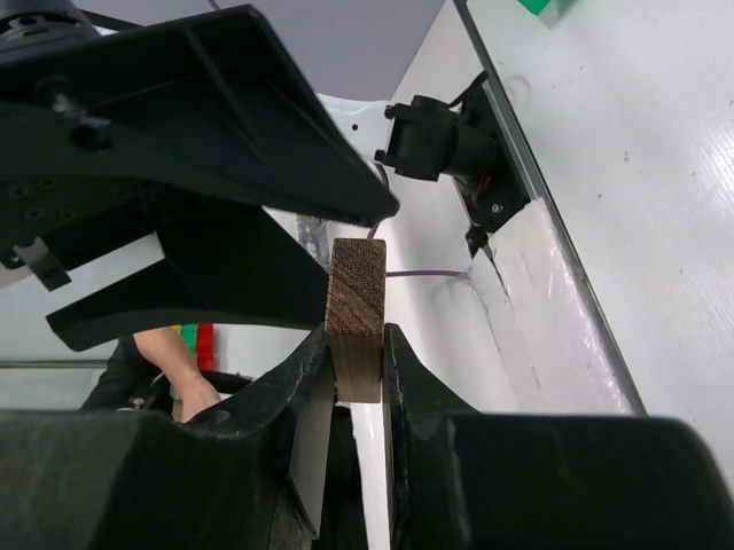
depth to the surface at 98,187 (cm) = 15.3
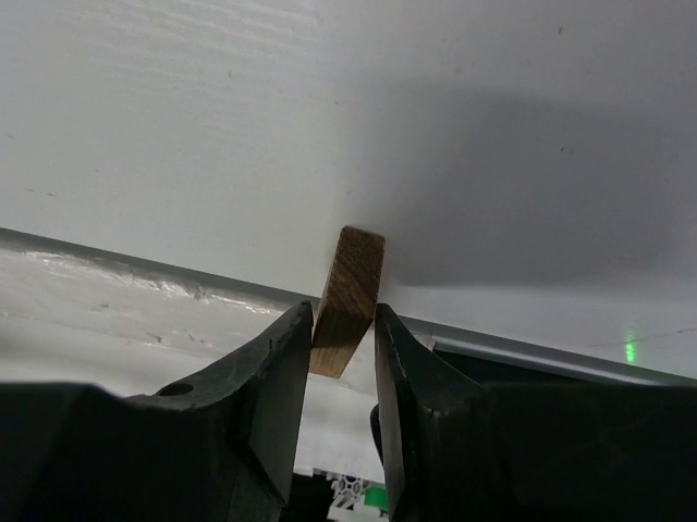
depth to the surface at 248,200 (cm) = 13.4
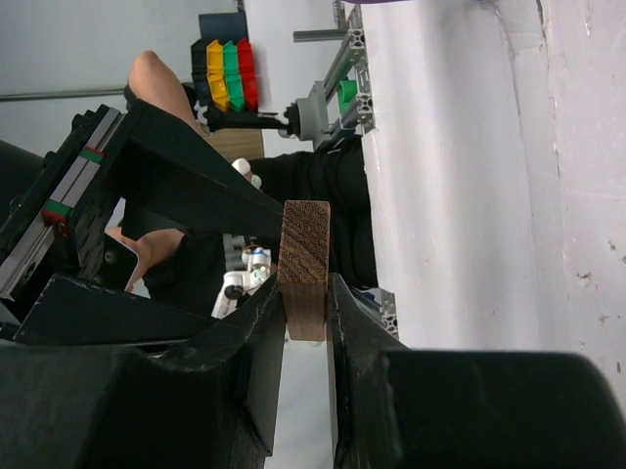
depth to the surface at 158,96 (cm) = 63.4
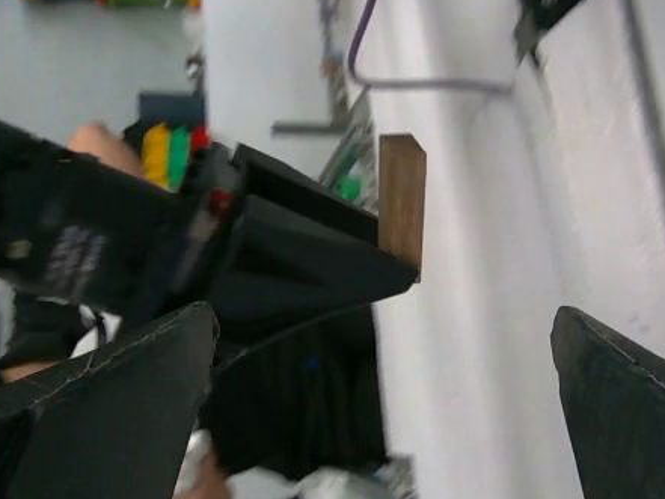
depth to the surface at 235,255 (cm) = 22.1
